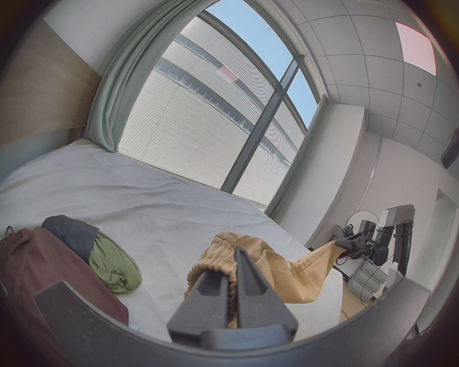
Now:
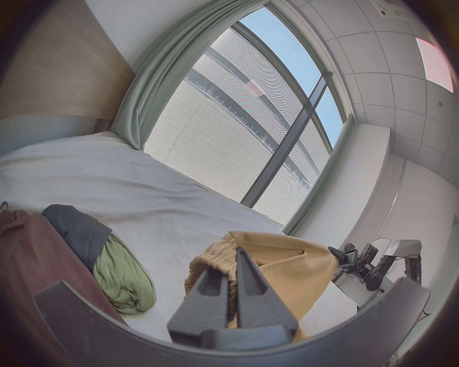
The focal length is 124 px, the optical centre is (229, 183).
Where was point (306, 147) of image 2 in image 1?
[284, 128]
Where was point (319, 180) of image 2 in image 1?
[295, 160]
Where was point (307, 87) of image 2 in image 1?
[277, 71]
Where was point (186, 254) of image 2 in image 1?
[165, 241]
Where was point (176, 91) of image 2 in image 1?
[144, 87]
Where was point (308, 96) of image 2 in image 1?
[278, 80]
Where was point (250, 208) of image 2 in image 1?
[230, 193]
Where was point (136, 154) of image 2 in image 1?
[111, 157]
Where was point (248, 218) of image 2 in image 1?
[227, 203]
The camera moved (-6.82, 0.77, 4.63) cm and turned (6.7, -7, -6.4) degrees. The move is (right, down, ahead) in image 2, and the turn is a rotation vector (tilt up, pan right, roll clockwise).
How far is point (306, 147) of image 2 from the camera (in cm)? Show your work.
Match in image 1: (284, 128)
Lens distortion: too large to triangulate
Depth by eye ≈ 157.4 cm
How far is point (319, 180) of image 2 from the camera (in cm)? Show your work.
Match in image 1: (295, 160)
Lens distortion: too large to triangulate
Depth by eye ≈ 177.3 cm
